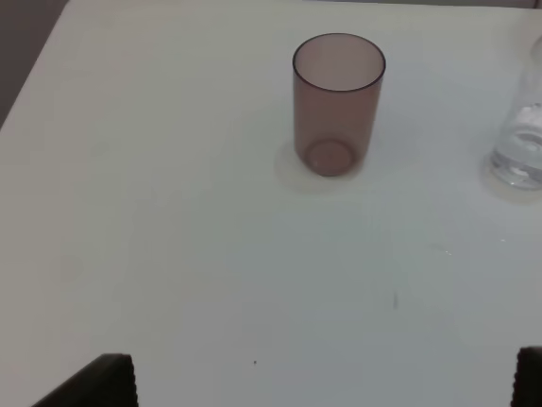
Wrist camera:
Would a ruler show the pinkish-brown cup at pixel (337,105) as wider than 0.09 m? no
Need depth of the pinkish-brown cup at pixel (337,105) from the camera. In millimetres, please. roughly 393 mm
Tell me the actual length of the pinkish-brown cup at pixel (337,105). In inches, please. roughly 4 in
